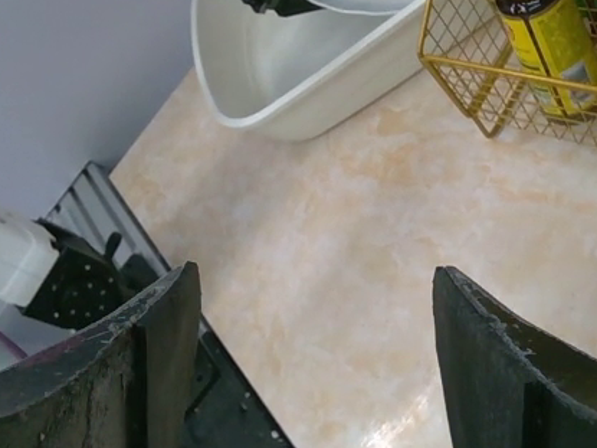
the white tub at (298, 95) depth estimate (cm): 51
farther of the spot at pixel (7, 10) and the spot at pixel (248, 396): spot at pixel (7, 10)
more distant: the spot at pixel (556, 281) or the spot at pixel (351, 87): spot at pixel (351, 87)
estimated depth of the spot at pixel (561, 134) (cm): 43
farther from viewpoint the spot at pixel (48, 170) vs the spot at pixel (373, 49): spot at pixel (48, 170)
